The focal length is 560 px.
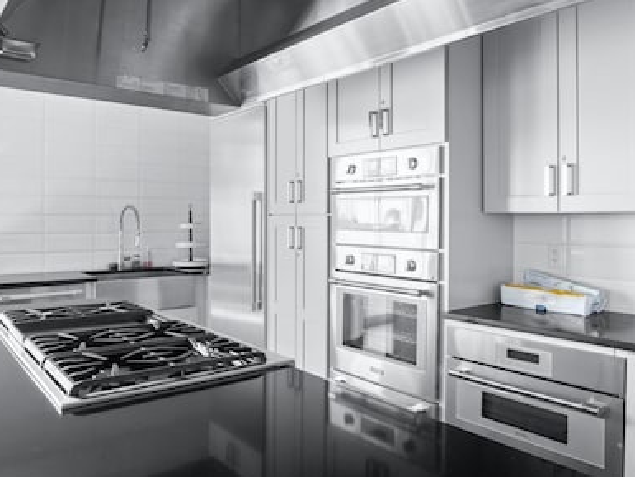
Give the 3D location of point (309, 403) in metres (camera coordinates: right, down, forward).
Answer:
(-0.02, 0.33, 1.12)

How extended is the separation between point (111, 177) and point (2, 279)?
1.16 m

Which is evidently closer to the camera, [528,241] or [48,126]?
[528,241]

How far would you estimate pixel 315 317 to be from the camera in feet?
10.2

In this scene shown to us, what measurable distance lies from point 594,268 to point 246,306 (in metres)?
1.93

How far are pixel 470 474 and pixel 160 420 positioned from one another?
537 millimetres

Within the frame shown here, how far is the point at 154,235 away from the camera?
4.43 meters

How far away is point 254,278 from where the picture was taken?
3.39 m

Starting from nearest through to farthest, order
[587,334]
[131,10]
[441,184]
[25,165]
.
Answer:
[131,10] → [587,334] → [441,184] → [25,165]

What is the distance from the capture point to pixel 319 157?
10.0 feet

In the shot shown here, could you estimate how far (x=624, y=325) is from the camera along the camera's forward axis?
2254 mm

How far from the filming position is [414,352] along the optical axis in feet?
8.69

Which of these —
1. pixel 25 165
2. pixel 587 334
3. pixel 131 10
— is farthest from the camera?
pixel 25 165

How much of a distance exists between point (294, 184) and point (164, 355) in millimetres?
1953

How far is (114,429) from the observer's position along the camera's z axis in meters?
0.96

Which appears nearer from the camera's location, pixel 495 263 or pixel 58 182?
pixel 495 263

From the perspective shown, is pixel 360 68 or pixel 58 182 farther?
pixel 58 182

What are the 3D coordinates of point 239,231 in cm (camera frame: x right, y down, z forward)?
(-49, -4, 348)

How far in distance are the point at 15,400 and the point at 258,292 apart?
2303 millimetres

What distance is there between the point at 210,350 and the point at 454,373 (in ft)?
4.51

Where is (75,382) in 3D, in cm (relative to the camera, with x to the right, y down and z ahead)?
(-48, 28, 110)

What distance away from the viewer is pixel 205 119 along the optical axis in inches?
182

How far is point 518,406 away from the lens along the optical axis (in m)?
2.26
